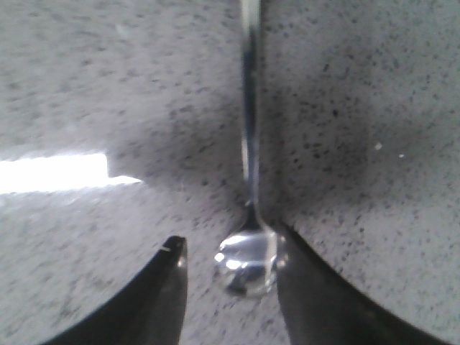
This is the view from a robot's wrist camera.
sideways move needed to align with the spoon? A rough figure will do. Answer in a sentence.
The sideways correction needed to align the end effector with the spoon is 5 mm to the right.
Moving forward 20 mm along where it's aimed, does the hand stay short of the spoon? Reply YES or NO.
YES.
